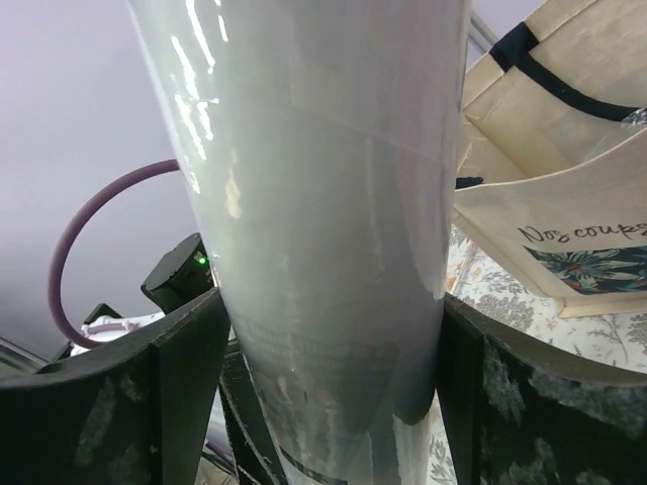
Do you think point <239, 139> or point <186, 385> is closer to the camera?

Point <239, 139>

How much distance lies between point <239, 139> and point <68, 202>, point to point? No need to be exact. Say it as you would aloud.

Seventy-two centimetres

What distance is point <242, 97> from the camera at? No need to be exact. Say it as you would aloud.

Seven centimetres

